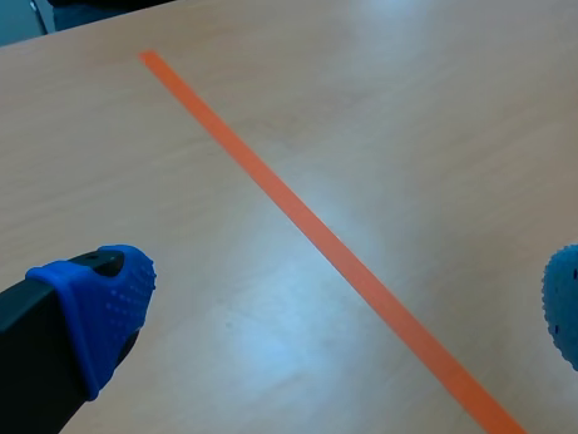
Q1. Tell me how far into the scene pixel (354, 261) sits, measured from the camera.
1) 14 inches
2) 23 inches
A1. 1) 14 inches

Q2. Pixel (448, 237) is how far from the camera?
1) 15 inches
2) 22 inches
3) 10 inches
4) 33 inches
A2. 1) 15 inches

Q3. Say which is nearer to the lens: pixel (188, 396) or pixel (19, 386).
1) pixel (188, 396)
2) pixel (19, 386)
A3. 2) pixel (19, 386)

Q4. Which is the closer of the two, pixel (146, 128) or pixel (290, 254)?
1) pixel (146, 128)
2) pixel (290, 254)
A4. 2) pixel (290, 254)

Q5. Estimate the distance between the camera and pixel (52, 218).
1) 31 inches
2) 15 inches
A5. 2) 15 inches

Q6. Measure pixel (354, 261) to pixel (52, 218), straight line.
1) 20 inches
2) 9 inches
A6. 2) 9 inches

